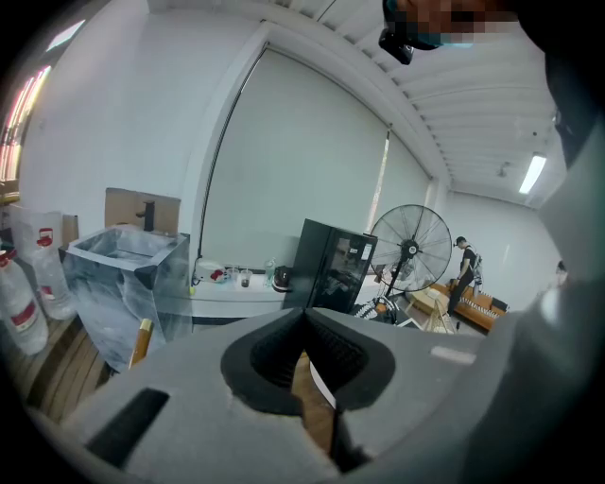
more remote of the surface at (x=343, y=149) and the surface at (x=198, y=289): the surface at (x=343, y=149)
more remote of the surface at (x=204, y=181) and the surface at (x=401, y=202): the surface at (x=401, y=202)
range to the surface at (x=239, y=174): 100.7 centimeters
the surface at (x=198, y=289)–the surface at (x=204, y=181) distance: 79.2 centimeters
